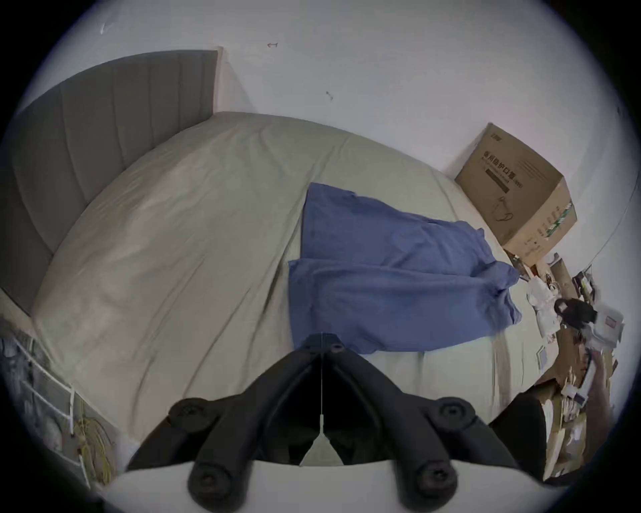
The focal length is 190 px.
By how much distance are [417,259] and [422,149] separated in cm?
91.1

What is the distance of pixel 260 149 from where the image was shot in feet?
1.643

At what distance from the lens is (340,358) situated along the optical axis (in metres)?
0.076

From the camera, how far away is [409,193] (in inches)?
21.90

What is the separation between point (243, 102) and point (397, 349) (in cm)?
117.0

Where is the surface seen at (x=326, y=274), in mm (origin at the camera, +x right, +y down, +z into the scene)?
(8, 26, 284)

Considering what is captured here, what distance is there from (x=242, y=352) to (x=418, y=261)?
1.155 feet

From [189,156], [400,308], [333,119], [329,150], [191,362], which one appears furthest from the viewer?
[333,119]

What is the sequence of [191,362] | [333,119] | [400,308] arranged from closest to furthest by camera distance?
[191,362] → [400,308] → [333,119]

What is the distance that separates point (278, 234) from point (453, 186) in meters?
1.067

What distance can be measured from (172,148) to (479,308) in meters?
0.984

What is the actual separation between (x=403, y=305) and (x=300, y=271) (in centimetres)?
17.4

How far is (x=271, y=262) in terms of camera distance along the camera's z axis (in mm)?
272

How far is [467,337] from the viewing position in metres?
0.272

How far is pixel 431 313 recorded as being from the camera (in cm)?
28.6

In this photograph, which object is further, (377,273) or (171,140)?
(171,140)

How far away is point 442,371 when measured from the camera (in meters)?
0.224

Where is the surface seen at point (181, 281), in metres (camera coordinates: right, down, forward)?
(-0.191, 0.033, 0.214)

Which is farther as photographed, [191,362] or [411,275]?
[411,275]

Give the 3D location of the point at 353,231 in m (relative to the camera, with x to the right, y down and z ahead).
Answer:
(0.063, -0.050, 0.360)

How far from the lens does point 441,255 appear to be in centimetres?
39.8

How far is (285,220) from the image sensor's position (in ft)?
1.090

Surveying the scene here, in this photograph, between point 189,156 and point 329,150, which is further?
point 329,150
